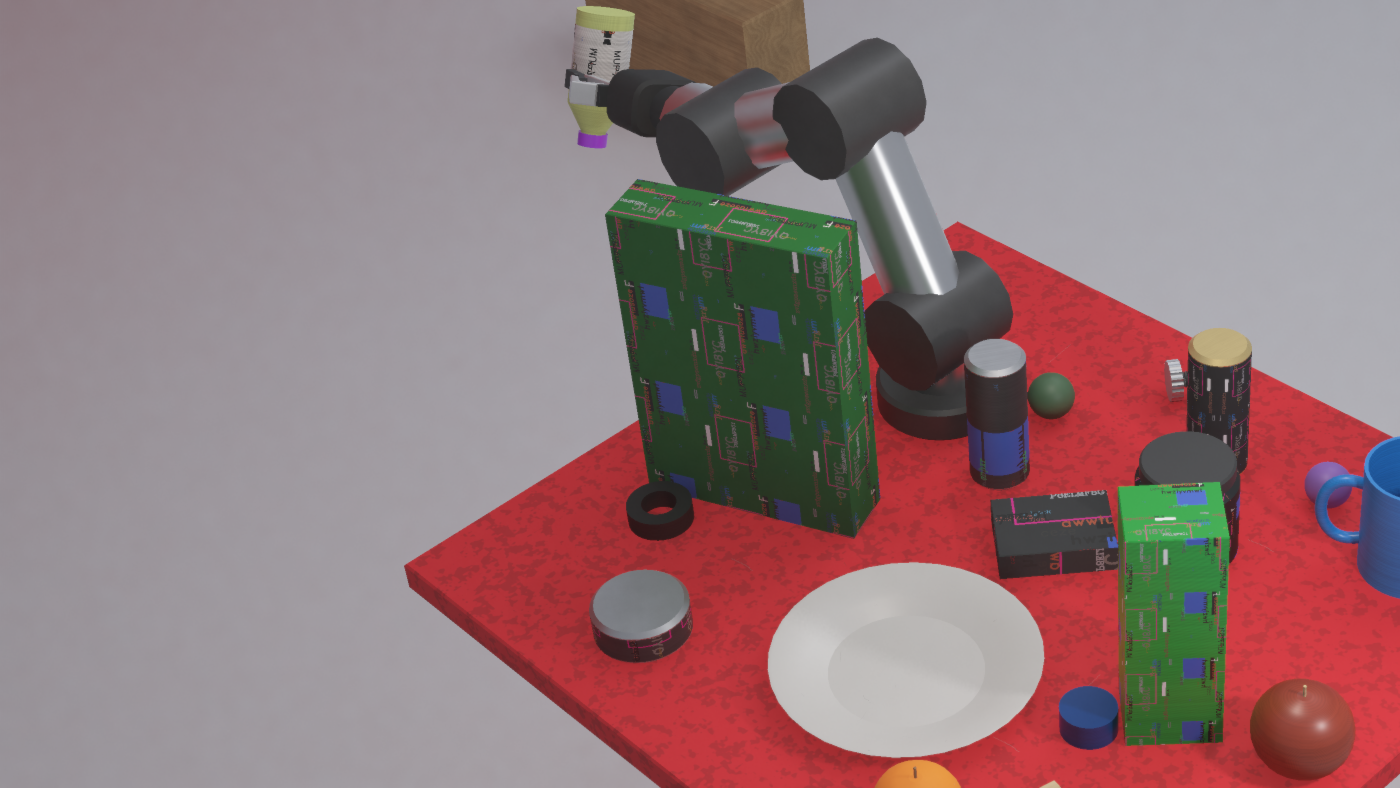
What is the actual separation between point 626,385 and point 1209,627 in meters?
1.699

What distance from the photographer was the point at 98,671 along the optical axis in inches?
118.30

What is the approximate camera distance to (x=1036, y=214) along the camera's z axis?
3.580m

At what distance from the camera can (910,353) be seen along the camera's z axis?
6.874ft

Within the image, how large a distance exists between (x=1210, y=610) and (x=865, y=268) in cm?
182.9

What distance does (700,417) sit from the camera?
6.709ft

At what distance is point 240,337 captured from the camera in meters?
3.561

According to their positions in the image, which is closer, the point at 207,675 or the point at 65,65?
the point at 207,675

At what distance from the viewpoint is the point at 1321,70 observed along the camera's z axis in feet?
12.513

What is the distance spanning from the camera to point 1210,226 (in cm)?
350.4

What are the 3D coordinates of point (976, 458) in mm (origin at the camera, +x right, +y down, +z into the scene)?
(243, 57, 2062)

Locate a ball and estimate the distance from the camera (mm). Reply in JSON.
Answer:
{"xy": [1051, 395], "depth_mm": 2117}

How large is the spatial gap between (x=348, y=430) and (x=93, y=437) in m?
0.382

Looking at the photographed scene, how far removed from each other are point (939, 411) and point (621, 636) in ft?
1.255

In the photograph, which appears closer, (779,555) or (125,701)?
(779,555)

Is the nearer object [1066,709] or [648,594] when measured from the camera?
[1066,709]

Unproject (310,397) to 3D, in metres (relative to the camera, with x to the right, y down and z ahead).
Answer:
(-0.568, 0.005, 3.420)

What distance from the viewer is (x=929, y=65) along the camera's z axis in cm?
396.7
